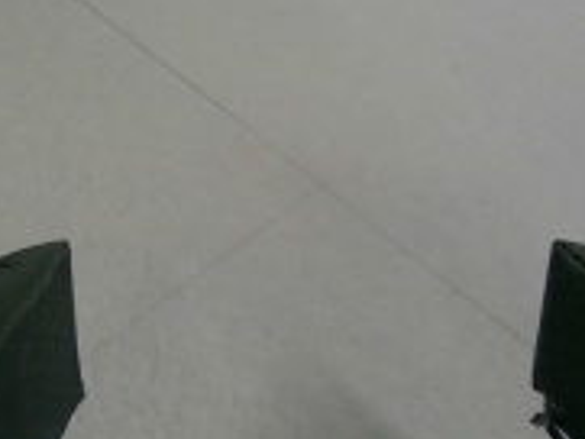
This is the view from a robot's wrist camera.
The depth at pixel (198,40) is 20.7 centimetres.
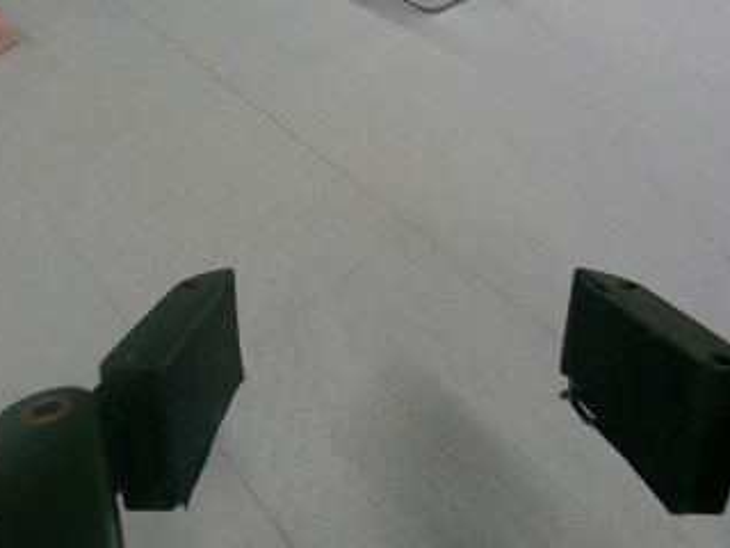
The depth at pixel (555,227) is 17.7 centimetres.
